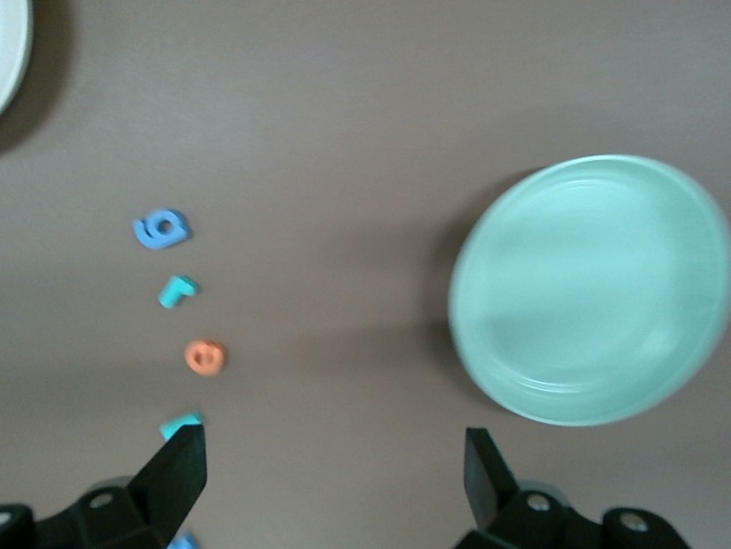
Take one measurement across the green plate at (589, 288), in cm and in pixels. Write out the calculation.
Physical size ≈ 19.8 cm
Edge pixels: (589, 157), (589, 424)
Size in the image = 424 − 157 = 267 px
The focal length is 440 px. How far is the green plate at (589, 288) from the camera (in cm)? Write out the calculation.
Distance = focal length × physical size ÷ size in the image = 440 × 19.8 ÷ 267 = 32.6 cm
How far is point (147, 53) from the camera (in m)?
0.288
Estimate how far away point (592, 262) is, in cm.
32.5
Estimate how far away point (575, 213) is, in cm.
31.6
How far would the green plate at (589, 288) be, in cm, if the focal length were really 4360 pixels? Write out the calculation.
Distance = focal length × physical size ÷ size in the image = 4360 × 19.8 ÷ 267 = 323.3 cm
